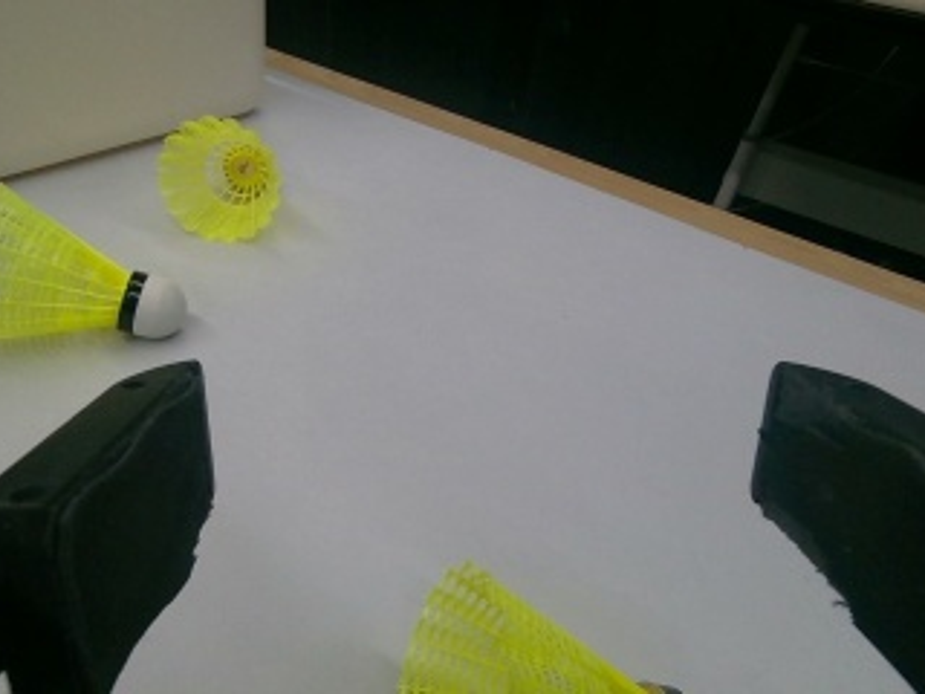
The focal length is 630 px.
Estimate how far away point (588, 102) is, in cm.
159.6
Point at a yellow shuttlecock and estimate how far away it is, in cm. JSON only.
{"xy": [221, 180], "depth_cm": 32.2}
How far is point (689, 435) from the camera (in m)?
0.267
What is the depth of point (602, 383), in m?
0.286
